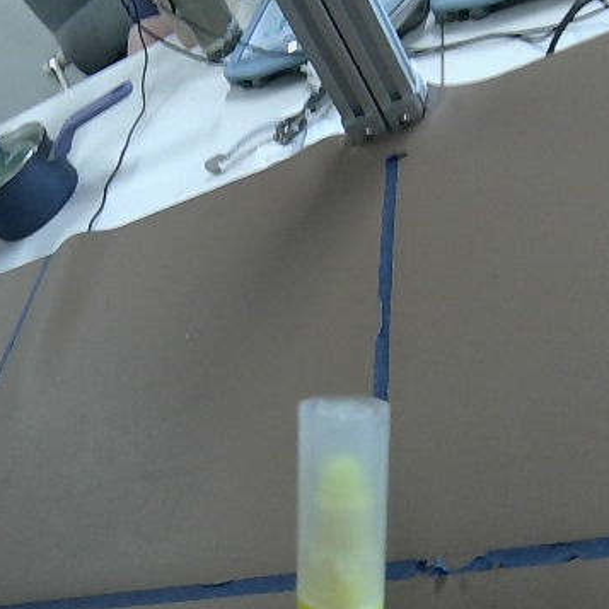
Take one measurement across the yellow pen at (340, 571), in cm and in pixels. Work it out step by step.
Physical size: about 1.5 cm
Opposite edges: (297, 571), (384, 571)
Size in pixels = 384 - 297 = 87 px
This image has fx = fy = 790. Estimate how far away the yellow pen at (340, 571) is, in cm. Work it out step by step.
Distance from the camera = focal length * physical size / size in pixels = 790 * 1.5 / 87 = 13.6 cm
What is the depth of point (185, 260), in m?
0.692
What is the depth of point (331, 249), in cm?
59.0
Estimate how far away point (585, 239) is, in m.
0.467
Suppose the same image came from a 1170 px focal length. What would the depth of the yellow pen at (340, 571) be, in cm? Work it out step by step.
Distance from the camera = focal length * physical size / size in pixels = 1170 * 1.5 / 87 = 20.2 cm
